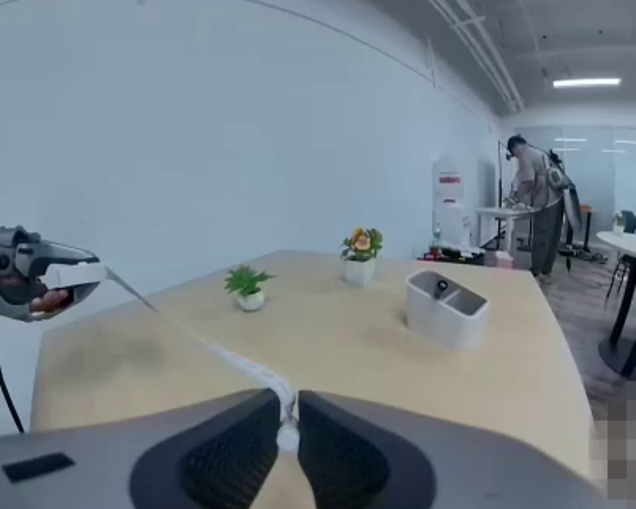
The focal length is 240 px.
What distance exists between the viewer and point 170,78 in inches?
31.23

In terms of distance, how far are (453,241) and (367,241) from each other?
2.034m

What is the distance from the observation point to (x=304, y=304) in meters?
0.543

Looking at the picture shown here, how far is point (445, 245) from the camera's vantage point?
1.993 meters

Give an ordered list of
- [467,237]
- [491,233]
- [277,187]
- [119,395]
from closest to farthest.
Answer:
[119,395] < [277,187] < [467,237] < [491,233]

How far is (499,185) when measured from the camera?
135.45 inches

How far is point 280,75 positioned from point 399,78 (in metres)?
1.326

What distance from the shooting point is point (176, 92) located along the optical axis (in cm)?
82.4

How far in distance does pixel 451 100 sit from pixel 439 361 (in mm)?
3526

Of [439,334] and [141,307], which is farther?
[141,307]

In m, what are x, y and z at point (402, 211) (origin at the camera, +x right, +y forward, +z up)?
(0.718, 1.985, 0.369)

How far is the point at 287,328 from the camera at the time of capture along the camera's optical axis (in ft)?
1.451

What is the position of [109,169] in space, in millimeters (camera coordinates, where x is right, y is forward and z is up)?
(-798, 701, 348)

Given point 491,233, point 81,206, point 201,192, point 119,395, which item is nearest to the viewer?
point 119,395

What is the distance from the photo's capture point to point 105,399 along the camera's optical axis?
9.10 inches

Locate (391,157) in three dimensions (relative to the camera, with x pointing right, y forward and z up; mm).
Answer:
(592, 1823, 770)

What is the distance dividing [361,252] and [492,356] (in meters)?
0.365

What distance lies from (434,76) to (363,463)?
11.149 ft

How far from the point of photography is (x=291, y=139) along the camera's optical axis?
1.229m

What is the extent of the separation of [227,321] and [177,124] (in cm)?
90.2

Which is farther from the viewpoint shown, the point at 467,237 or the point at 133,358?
the point at 467,237

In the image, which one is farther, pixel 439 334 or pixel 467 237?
pixel 467 237

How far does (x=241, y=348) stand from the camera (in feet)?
1.233
